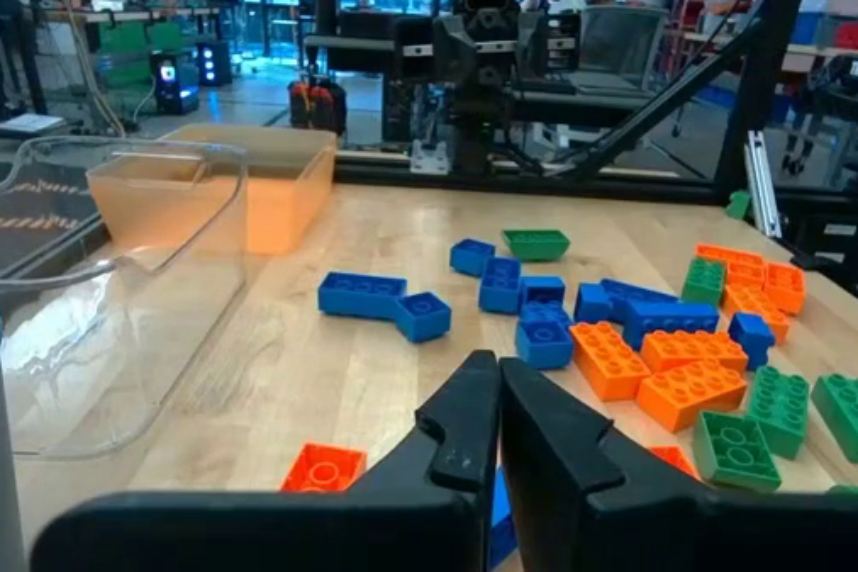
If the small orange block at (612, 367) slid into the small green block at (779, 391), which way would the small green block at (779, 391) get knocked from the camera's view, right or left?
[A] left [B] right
[B]

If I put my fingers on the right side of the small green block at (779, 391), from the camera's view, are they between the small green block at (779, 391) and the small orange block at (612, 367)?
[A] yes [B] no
[B]

